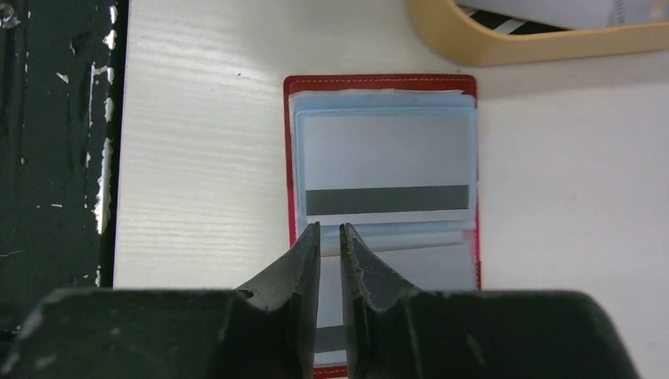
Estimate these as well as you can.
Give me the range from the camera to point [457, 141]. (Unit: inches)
It's about 7.1 in away.

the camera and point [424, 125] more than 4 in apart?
Yes

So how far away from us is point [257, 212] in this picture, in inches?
7.0 in or so.

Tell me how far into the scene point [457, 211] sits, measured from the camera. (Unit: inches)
Estimated at 7.2 in.

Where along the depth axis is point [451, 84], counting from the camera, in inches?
About 7.3 in from the camera.

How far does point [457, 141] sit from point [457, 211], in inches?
The distance is about 1.5 in.

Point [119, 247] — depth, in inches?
The depth is 6.7 in.

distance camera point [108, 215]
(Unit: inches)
Roughly 6.7 in from the viewpoint.

